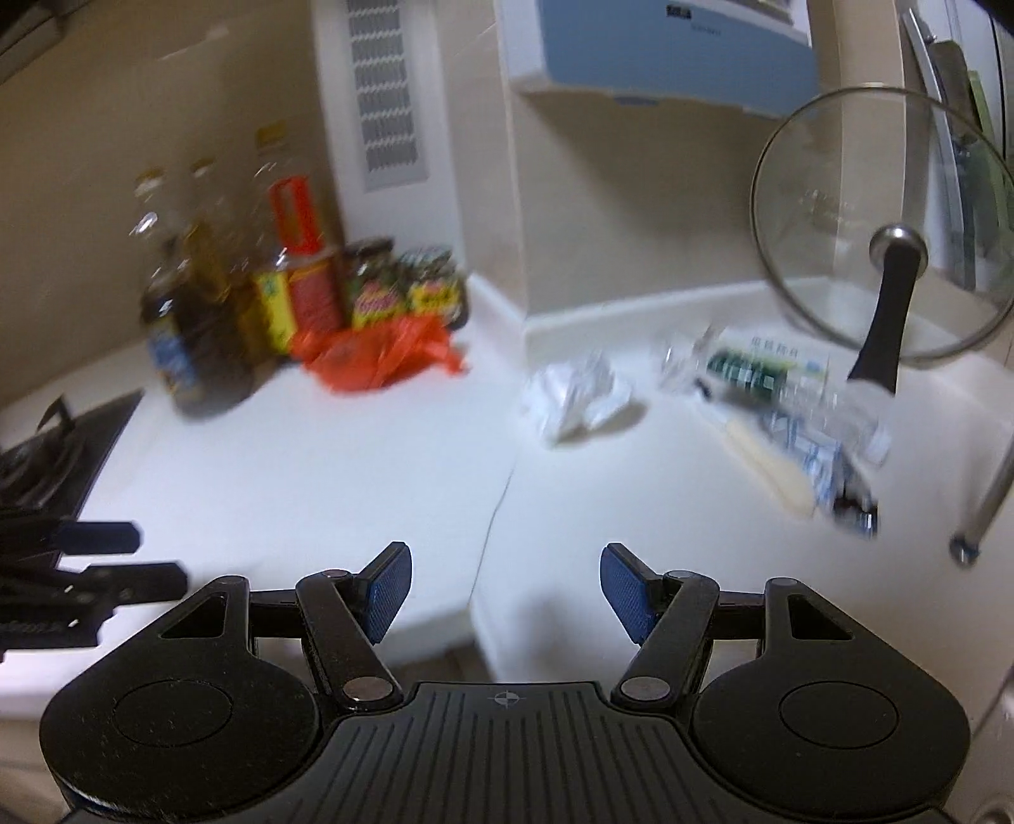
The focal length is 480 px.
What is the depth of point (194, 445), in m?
0.418
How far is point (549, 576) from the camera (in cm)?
26.0
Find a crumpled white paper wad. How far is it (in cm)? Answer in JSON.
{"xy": [574, 397], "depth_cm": 34.6}
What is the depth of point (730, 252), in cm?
44.3
